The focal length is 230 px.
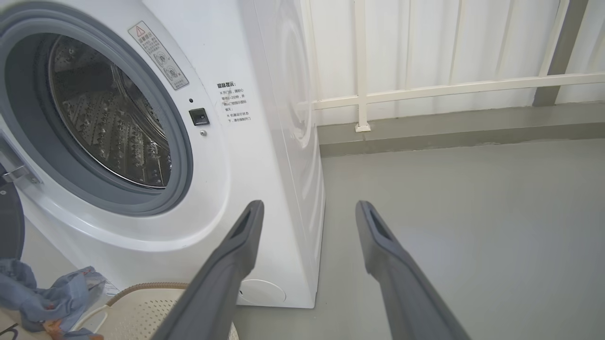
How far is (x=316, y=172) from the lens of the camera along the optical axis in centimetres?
61.0

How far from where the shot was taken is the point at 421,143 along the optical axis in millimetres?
974

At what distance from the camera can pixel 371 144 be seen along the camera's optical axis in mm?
1002

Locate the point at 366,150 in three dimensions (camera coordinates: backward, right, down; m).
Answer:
(-1.017, 0.282, -0.079)

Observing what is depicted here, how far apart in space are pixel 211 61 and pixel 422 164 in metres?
0.862

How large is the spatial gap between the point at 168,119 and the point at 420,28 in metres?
0.989

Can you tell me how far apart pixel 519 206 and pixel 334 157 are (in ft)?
2.122

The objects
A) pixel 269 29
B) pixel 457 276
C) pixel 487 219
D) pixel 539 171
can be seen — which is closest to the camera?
pixel 269 29

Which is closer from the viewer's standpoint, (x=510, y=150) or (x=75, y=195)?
(x=75, y=195)

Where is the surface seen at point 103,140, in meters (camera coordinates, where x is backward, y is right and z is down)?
(-0.495, -0.429, -0.062)

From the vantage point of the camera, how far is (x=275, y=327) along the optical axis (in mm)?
486

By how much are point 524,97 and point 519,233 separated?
32.35 inches

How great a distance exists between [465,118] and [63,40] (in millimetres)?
1310

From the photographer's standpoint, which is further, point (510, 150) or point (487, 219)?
point (510, 150)

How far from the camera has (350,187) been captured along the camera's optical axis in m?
0.847

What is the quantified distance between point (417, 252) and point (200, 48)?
61.5cm

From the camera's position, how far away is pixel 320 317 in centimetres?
48.7

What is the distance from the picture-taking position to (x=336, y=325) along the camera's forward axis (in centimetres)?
46.7

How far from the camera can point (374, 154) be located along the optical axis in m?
1.015

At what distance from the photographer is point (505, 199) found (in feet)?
2.191

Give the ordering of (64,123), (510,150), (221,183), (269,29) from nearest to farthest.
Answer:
(269,29) → (221,183) → (64,123) → (510,150)

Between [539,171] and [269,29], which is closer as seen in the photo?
[269,29]

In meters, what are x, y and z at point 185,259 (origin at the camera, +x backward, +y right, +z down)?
(-0.444, -0.221, 0.174)
